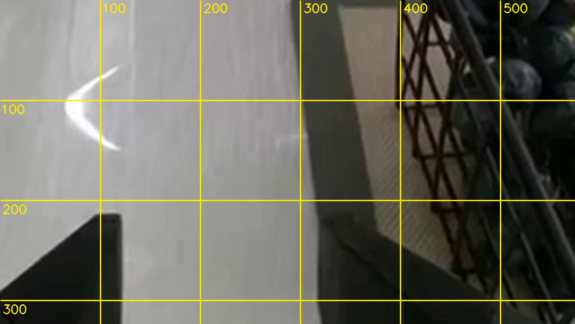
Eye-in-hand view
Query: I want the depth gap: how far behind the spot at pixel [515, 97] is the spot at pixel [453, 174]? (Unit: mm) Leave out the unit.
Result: 90
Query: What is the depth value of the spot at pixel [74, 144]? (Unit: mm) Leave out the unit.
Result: 310
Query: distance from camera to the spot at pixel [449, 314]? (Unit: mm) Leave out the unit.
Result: 78
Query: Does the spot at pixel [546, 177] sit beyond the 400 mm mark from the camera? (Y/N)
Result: N
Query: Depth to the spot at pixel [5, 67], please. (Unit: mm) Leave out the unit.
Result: 328
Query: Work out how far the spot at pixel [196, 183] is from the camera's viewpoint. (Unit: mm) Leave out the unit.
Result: 307
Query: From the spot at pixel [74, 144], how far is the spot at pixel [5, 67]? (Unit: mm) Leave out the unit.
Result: 59
